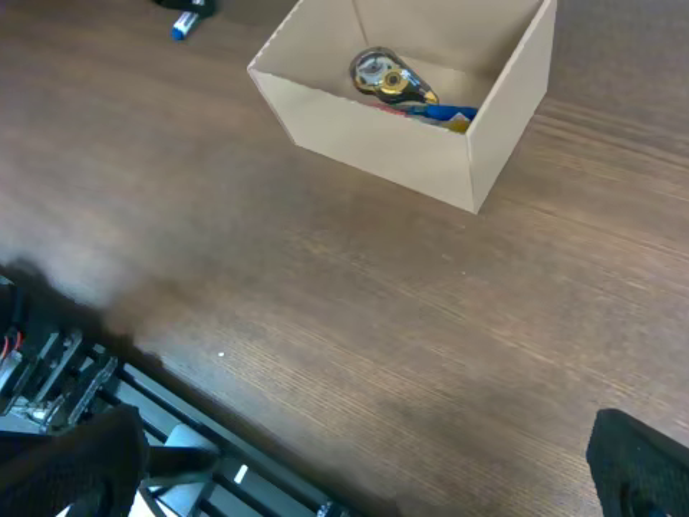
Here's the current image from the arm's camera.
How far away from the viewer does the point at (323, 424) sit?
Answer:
34.4 cm
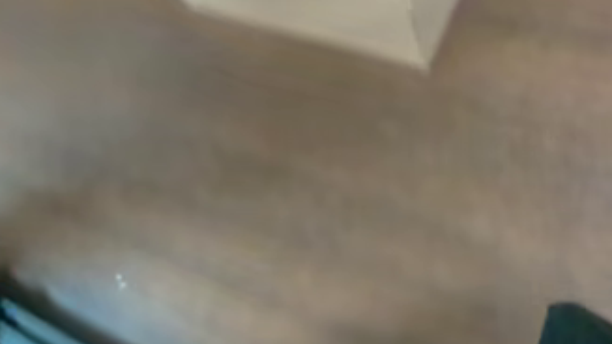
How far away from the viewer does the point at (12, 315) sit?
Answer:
39.6 cm
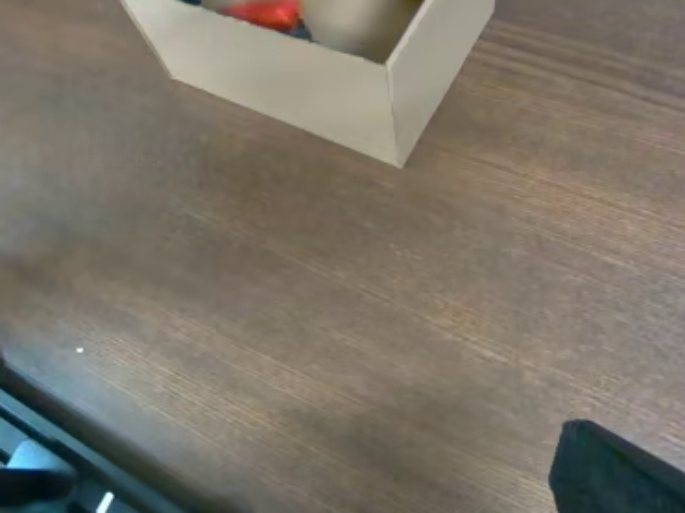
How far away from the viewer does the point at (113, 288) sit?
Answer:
38.4 cm
